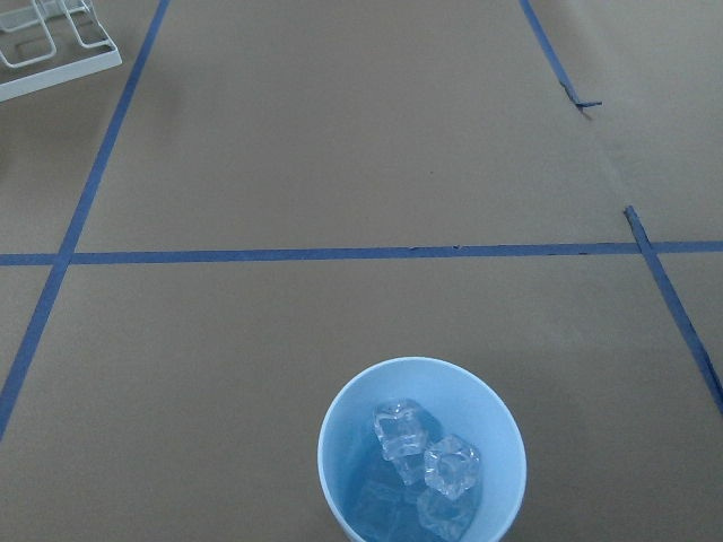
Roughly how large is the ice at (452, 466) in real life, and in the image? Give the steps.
Actual span: about 2.5 cm
Edges: (426, 450), (476, 481)
Span in the image = sqrt((476 - 426)^2 + (481 - 450)^2) = 59 px
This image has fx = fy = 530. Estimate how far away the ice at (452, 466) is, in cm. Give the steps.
Depth = focal length * actual span / span in the image = 530 * 2.5 / 59 = 22.5 cm
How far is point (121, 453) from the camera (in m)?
0.273
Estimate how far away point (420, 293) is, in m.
0.341
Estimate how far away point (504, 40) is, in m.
0.540
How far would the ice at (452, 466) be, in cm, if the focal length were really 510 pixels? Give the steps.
Depth = focal length * actual span / span in the image = 510 * 2.5 / 59 = 21.6 cm
